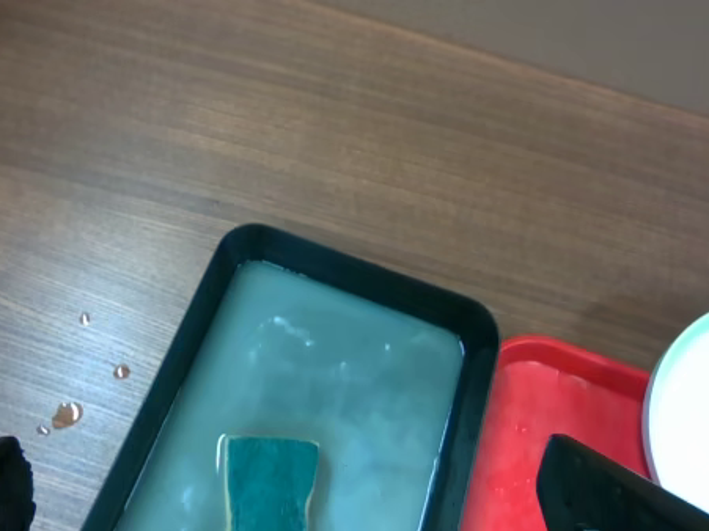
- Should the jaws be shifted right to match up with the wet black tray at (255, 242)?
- No
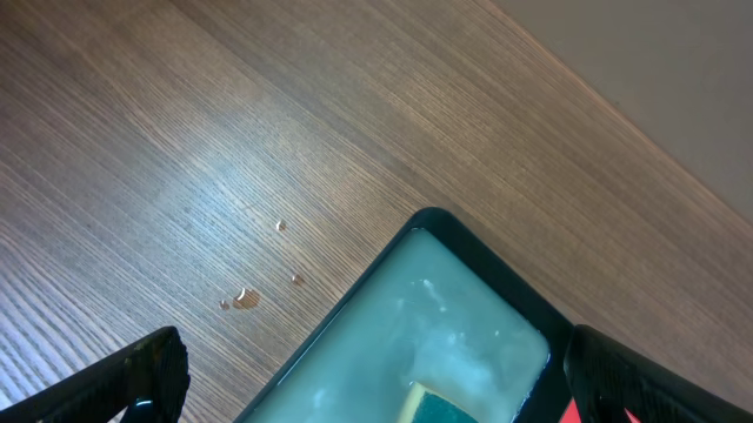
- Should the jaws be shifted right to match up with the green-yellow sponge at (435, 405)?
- Yes
